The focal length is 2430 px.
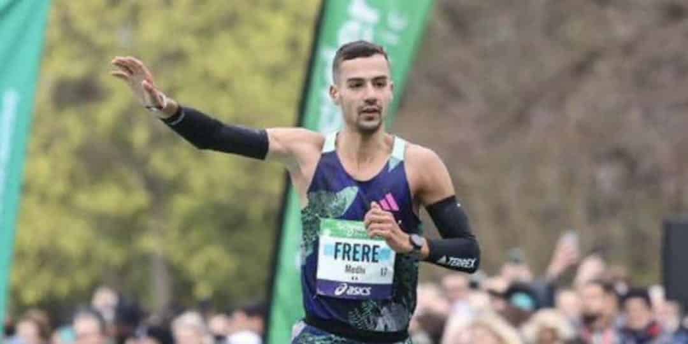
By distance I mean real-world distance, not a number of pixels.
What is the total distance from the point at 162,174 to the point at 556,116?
10.1m

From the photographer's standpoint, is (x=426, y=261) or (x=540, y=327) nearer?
(x=426, y=261)

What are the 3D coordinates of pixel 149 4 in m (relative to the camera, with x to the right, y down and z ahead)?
(-3.26, -2.80, 40.72)

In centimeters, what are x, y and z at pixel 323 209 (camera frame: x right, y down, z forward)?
(-9, 16, 1060)

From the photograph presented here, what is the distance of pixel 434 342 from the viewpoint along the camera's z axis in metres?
16.7

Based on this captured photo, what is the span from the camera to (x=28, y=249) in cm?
4238

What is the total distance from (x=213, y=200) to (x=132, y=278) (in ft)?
12.4

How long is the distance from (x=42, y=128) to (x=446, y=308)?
24.6 m

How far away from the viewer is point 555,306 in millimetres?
17703

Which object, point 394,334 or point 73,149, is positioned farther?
point 73,149

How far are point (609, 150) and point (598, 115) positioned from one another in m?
0.53

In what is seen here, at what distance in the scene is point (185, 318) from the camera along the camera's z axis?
18.4 m

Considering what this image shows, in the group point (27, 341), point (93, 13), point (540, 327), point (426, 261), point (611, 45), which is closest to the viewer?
point (426, 261)

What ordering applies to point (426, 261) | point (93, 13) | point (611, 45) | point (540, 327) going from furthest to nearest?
point (93, 13)
point (611, 45)
point (540, 327)
point (426, 261)

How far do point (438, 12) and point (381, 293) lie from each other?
25.5 metres

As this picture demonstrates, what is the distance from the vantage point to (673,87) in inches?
1272

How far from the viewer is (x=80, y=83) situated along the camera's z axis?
42062 mm

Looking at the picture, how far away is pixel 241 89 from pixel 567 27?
8.47 meters

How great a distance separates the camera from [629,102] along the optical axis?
3291cm

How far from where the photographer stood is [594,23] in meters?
33.1

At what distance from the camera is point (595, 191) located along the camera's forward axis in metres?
33.7

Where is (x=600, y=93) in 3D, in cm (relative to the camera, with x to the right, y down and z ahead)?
(349, -107, 3303)

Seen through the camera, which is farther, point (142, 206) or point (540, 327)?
point (142, 206)
